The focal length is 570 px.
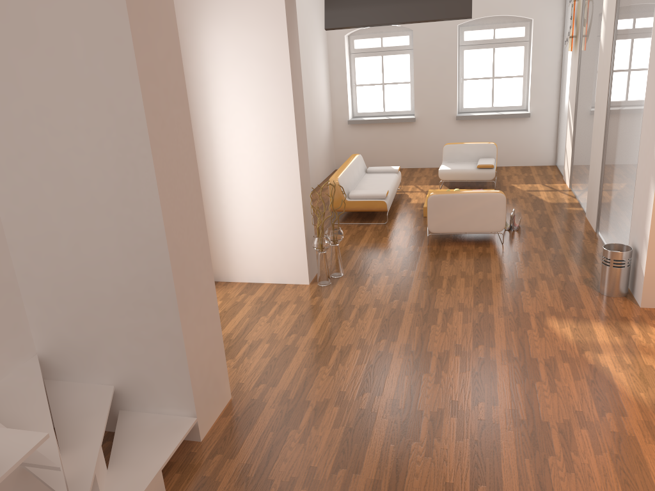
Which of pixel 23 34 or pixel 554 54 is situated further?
pixel 554 54

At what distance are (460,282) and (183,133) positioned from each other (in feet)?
11.4

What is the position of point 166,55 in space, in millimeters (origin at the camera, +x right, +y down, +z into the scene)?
(-915, -1078, 3225)

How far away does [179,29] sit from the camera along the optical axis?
549 centimetres

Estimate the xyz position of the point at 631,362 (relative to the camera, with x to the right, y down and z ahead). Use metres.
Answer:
(2.27, 0.88, 4.24)

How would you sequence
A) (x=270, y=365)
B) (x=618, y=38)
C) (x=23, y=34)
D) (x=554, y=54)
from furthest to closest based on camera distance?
(x=554, y=54) → (x=618, y=38) → (x=270, y=365) → (x=23, y=34)

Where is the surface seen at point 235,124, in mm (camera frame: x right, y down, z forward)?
(-919, -1207, 5680)

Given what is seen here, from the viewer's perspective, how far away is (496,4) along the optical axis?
33.0 feet

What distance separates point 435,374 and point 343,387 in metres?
0.71

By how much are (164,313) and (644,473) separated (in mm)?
2912

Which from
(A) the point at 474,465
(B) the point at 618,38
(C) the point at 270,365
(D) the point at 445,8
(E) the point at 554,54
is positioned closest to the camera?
(A) the point at 474,465

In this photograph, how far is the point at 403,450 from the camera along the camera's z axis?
11.5 ft

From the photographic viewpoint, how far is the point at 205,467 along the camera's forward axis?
137 inches

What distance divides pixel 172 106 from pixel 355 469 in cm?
239

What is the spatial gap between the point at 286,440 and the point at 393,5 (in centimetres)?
399

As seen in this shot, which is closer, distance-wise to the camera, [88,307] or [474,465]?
[474,465]

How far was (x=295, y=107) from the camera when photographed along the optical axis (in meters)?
5.51

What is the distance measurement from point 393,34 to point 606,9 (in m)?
4.95

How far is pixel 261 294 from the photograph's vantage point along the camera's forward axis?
593 cm

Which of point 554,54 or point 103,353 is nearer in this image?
point 103,353

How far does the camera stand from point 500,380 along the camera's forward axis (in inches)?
163

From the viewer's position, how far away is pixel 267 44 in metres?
5.33

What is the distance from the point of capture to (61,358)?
3767 millimetres
